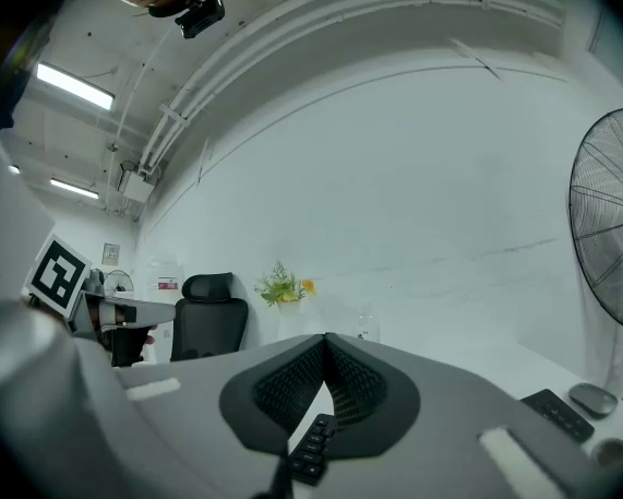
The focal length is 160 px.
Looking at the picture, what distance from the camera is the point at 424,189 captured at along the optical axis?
49.5 centimetres

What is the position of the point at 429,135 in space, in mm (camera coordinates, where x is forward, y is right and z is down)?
(509, 473, -480)

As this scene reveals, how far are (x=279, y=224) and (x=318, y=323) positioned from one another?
478mm

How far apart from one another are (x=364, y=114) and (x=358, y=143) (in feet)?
0.687

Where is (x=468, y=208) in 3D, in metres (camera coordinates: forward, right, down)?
(0.410, 0.525, -0.149)

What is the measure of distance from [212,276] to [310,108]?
1.179 m

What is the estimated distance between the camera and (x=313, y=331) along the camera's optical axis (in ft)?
1.974

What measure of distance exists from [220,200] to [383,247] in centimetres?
113.3

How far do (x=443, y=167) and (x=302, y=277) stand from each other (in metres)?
0.702

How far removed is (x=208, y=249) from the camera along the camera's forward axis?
3.531 ft

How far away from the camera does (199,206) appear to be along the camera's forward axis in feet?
4.282

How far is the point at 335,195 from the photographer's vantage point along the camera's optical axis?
665 millimetres

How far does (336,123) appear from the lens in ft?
2.447

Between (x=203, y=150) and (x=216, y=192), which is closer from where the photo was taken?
(x=216, y=192)

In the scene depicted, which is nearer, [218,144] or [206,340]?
[206,340]

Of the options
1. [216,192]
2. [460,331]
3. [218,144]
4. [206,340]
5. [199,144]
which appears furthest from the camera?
[199,144]

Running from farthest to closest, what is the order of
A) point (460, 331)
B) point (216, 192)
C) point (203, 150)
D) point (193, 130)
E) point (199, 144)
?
point (193, 130) → point (199, 144) → point (203, 150) → point (216, 192) → point (460, 331)

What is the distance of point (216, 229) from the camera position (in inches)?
42.07

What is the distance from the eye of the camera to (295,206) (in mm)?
758

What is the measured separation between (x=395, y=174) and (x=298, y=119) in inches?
29.52

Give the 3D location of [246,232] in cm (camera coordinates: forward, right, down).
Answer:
(89.7, -36.6, -9.8)

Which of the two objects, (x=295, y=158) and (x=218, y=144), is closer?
(x=295, y=158)

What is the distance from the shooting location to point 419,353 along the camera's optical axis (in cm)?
40.8
